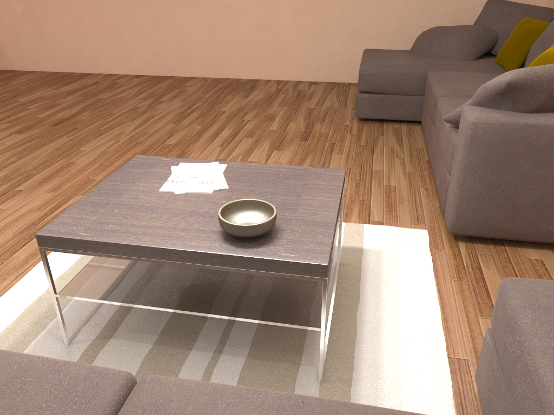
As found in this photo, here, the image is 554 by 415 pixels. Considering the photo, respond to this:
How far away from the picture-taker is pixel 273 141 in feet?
14.5

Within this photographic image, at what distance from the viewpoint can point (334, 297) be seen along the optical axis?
7.66 feet

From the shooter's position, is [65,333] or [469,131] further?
[469,131]

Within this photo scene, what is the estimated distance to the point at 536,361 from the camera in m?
1.26

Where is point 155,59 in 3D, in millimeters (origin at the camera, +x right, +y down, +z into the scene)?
(-1767, -2143, 6949)

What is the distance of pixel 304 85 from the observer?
21.2ft

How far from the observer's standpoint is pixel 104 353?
202cm

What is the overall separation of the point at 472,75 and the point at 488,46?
90cm

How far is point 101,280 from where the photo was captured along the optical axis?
6.68 feet

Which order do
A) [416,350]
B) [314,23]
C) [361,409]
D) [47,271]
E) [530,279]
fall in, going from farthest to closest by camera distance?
[314,23] → [416,350] → [47,271] → [530,279] → [361,409]

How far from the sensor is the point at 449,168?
289cm

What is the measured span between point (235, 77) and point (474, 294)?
5.25m

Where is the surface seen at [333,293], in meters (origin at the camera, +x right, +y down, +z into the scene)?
(0.28, 0.42, 2.36)

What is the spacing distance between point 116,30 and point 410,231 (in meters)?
5.69

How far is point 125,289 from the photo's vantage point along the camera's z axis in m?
1.98

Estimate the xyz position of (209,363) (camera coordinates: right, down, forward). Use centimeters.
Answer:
(-28, 64, 196)

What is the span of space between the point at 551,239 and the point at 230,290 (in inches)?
73.2

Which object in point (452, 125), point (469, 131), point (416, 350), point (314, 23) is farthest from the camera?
point (314, 23)

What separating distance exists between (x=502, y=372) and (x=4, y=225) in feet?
9.51

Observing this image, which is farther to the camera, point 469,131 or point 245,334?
point 469,131

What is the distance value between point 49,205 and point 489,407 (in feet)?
9.51

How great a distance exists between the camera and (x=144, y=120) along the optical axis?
5.05m

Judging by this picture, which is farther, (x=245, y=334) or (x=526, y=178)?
(x=526, y=178)
